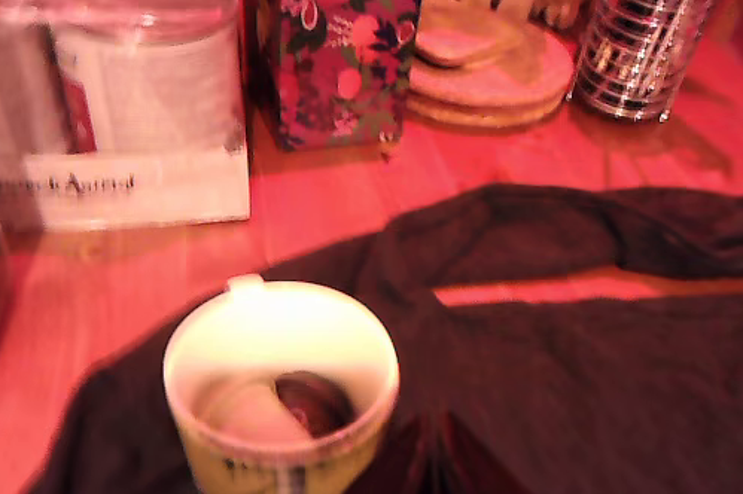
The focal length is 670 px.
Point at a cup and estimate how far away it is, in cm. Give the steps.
Position in the image: (267, 476)
Edges: (189, 466), (375, 315)
Size in pixels = sqrt((375 - 189)^2 + (466 - 315)^2) = 240 px
Actual size: about 8.7 cm
Depth = focal length * actual size / size in pixels = 670 * 8.7 / 240 = 24.3 cm
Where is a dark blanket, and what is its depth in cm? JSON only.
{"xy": [600, 466], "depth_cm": 31.8}
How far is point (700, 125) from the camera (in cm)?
59.4
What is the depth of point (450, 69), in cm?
54.1
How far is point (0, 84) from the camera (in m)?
0.346
